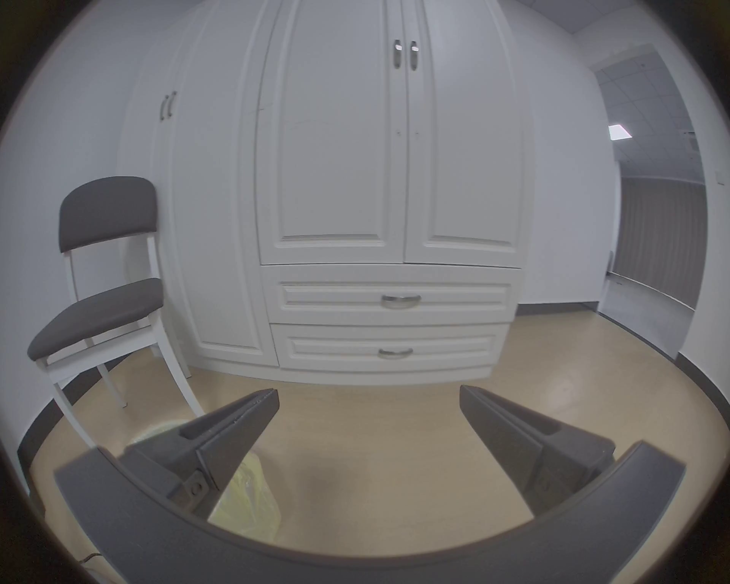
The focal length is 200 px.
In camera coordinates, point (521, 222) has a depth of 471 mm.
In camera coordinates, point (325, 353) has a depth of 618 mm.
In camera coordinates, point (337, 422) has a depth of 530 mm.
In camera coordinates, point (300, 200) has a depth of 465 mm.
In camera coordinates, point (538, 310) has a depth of 1227 mm.
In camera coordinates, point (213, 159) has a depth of 411 mm.
